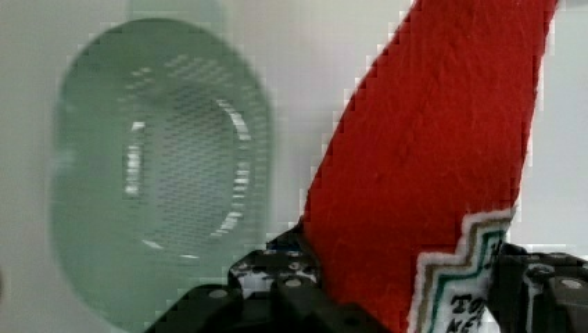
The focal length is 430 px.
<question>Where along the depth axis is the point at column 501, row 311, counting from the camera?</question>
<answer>136 mm</answer>
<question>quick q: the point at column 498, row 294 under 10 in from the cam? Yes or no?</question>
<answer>Yes</answer>
